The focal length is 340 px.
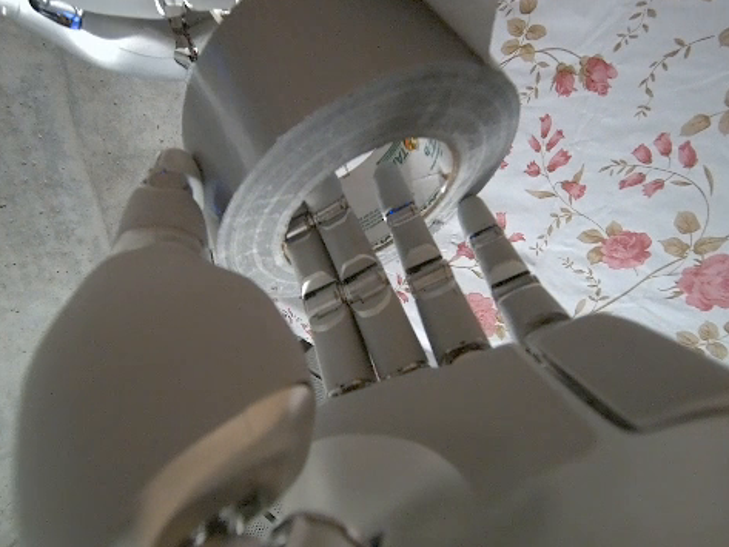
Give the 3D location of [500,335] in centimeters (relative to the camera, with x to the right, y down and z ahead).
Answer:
(20.8, 8.9, 54.1)

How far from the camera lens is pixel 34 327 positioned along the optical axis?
726mm

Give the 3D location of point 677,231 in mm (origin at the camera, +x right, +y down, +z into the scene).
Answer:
(344, -41, 404)

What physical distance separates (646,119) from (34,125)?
100.6 cm

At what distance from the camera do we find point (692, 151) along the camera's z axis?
1.246 ft

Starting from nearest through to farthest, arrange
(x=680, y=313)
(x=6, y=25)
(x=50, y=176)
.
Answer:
(x=680, y=313) < (x=6, y=25) < (x=50, y=176)

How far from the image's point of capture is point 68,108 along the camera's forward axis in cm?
69.8

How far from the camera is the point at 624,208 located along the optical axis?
422 millimetres

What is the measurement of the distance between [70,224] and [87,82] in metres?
0.287

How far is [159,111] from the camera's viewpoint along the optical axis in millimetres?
856

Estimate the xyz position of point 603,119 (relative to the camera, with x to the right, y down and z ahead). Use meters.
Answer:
(0.265, -0.157, 0.408)

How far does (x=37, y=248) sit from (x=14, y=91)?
28.4 cm

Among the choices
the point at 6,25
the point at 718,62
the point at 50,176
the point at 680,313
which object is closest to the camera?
the point at 718,62

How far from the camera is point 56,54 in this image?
66.3 cm

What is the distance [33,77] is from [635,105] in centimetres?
98.6

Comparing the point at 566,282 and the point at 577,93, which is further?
the point at 566,282

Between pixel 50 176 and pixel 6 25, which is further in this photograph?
pixel 50 176

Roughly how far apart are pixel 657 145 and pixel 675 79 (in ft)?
0.186

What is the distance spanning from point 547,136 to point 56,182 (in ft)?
3.052

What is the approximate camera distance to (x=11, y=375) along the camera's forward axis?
708 mm

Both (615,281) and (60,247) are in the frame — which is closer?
(615,281)

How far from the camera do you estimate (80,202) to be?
0.751 meters

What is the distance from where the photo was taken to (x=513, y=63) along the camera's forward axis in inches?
17.20
